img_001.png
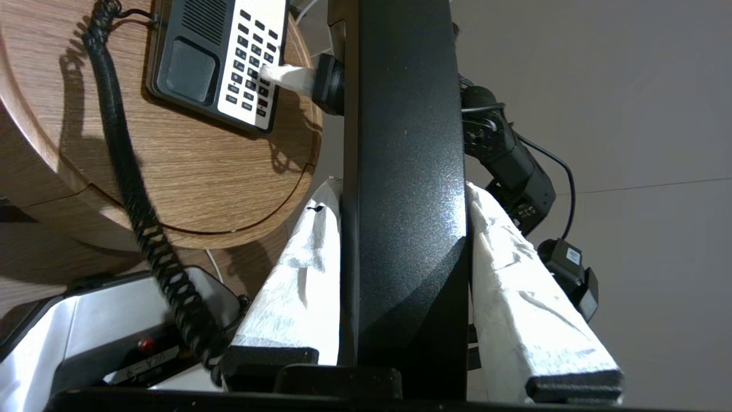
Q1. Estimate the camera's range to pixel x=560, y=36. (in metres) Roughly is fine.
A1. 0.82 m

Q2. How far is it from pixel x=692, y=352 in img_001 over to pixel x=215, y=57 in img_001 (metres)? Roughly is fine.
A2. 1.01 m

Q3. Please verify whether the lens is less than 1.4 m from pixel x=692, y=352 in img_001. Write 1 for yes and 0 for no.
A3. 1

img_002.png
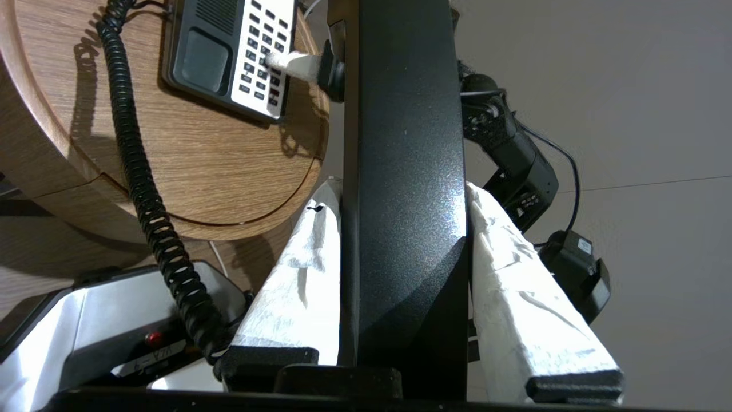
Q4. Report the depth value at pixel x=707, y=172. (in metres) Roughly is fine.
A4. 0.71 m

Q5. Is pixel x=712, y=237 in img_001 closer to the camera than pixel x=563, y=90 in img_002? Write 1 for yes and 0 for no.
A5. 1

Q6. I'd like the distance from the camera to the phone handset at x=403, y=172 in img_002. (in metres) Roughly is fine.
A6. 0.11 m

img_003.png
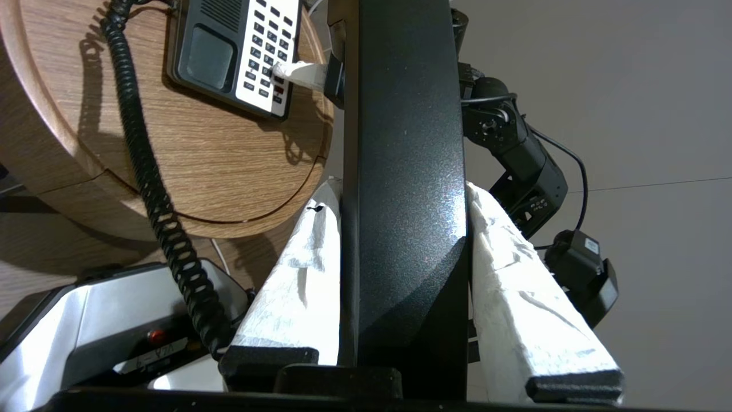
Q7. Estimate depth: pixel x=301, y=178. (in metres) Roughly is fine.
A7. 0.56 m

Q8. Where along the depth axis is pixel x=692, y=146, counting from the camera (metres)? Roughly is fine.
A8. 0.72 m

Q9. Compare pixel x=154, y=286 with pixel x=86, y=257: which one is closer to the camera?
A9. pixel x=154, y=286

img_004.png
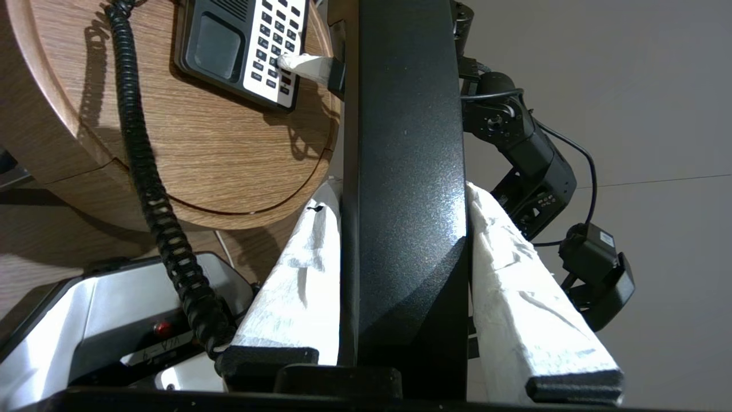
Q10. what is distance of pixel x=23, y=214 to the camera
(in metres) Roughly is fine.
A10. 0.73 m

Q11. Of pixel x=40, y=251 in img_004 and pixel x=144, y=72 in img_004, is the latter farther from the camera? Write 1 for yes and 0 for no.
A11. 0

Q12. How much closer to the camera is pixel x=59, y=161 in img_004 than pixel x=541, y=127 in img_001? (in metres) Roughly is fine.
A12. 0.51 m

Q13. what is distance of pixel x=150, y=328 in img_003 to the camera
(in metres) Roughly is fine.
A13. 0.68 m

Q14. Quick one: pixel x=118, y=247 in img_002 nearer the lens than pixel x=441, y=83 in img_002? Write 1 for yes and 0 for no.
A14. 0

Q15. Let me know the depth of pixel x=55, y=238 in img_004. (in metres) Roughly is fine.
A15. 0.77 m

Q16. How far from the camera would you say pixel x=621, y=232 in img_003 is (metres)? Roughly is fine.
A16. 0.80 m

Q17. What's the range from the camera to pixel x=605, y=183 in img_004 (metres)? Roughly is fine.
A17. 0.81 m

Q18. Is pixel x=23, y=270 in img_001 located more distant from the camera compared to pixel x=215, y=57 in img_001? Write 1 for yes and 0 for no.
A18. 1

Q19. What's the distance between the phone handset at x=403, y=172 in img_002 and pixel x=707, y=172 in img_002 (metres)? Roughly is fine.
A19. 0.89 m

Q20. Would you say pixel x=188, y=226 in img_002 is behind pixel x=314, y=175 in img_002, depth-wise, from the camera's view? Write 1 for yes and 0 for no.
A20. 0

